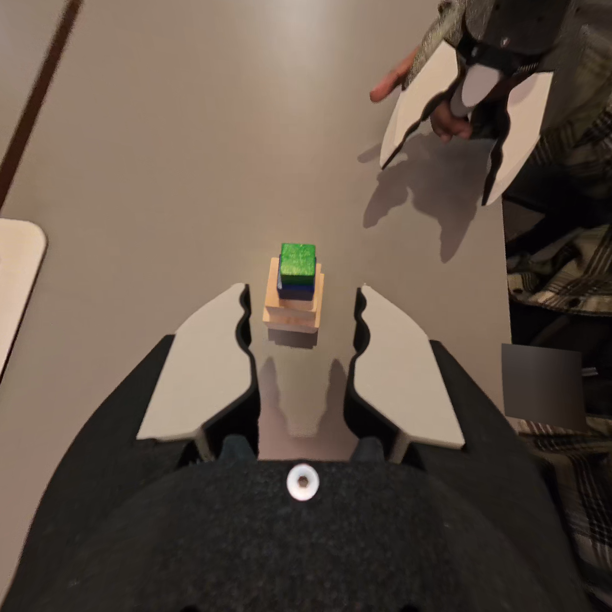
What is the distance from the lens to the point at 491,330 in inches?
11.28

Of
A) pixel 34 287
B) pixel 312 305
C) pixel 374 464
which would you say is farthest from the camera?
pixel 34 287

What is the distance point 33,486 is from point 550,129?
63.5cm

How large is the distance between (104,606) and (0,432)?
1.105ft

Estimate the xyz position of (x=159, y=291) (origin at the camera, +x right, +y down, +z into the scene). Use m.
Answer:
(-0.158, -0.016, 0.276)

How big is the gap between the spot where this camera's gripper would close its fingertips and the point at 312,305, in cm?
4.9

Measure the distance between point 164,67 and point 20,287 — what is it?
1.056 feet

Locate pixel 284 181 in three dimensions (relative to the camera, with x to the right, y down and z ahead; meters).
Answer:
(-0.026, -0.152, 0.313)

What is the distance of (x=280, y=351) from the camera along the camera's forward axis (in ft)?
0.886

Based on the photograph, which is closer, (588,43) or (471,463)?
(471,463)

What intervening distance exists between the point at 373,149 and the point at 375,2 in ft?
0.844

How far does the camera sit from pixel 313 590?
0.038 metres

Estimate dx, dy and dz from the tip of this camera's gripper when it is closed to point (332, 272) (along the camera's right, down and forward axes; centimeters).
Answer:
(3.1, -2.8, 14.8)

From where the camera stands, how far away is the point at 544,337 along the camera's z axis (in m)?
0.320

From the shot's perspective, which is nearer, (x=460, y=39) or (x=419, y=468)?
(x=419, y=468)

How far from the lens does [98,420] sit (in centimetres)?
6.3

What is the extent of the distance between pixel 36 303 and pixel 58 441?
14.1cm

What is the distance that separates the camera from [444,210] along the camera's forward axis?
0.316 meters

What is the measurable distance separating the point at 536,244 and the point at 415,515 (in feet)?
2.094

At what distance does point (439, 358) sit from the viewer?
0.084 m

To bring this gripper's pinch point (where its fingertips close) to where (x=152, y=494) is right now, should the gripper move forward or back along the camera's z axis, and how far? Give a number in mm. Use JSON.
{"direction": "back", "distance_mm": 96}

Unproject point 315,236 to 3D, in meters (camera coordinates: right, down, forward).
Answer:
(0.011, -0.081, 0.300)

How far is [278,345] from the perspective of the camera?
0.271 m

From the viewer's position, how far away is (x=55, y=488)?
5.1cm

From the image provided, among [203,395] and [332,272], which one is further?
[332,272]

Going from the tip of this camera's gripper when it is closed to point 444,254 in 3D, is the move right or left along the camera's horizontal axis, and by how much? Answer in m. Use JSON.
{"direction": "right", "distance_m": 0.164}

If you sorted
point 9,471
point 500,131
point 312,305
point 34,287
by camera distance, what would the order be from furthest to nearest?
point 34,287 > point 9,471 > point 500,131 > point 312,305
